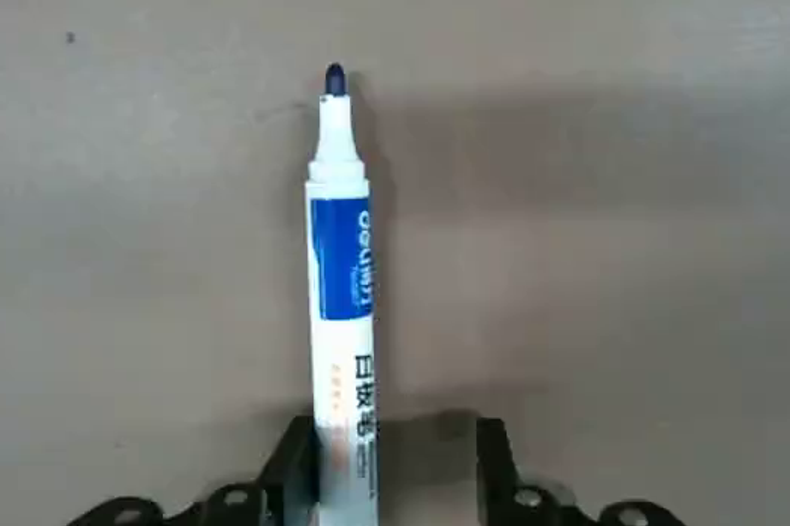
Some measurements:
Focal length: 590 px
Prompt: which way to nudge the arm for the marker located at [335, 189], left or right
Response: Left.

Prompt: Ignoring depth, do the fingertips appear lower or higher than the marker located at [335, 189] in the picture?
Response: Lower.

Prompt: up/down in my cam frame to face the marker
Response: Up.

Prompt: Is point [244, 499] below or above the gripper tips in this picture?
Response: Below.

